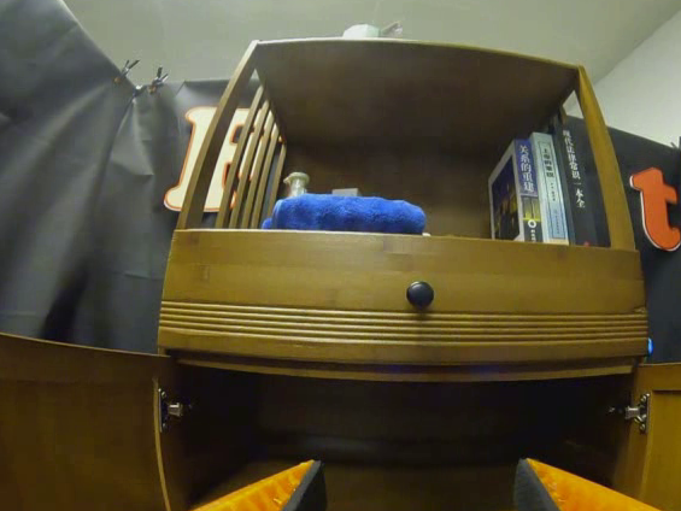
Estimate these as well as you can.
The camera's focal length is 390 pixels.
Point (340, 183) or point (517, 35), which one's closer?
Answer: Pretty sure it's point (340, 183).
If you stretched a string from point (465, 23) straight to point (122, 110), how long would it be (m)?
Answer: 1.553 m
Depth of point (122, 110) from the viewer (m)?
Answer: 0.834 m or so.
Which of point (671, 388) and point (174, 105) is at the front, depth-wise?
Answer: That's point (671, 388).
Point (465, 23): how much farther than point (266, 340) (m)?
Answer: Close to 1.125 m.
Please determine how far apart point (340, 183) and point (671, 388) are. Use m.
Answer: roughly 0.725 m
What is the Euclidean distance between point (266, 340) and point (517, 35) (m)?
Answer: Roughly 1.973 m in a straight line.
